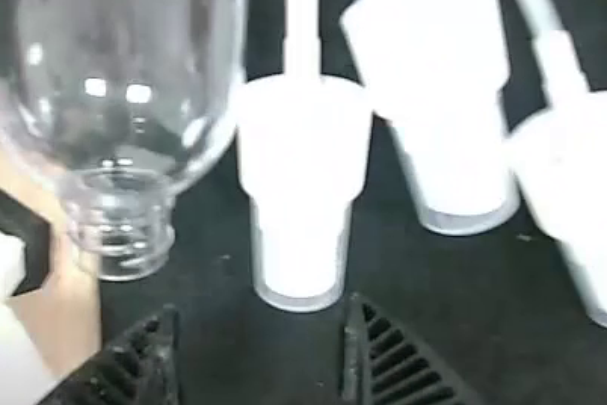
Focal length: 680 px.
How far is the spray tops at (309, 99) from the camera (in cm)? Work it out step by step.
True size ~ 2.4 cm
Opposite edges: (241, 90), (370, 107)
Size in pixels = sqrt((370 - 241)**2 + (107 - 90)**2) = 130 px
Distance from the camera = focal length * true size / size in pixels = 680 * 2.4 / 130 = 12.6 cm
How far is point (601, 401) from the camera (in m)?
0.157
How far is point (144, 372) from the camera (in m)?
0.113
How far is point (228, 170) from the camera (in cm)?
14.1
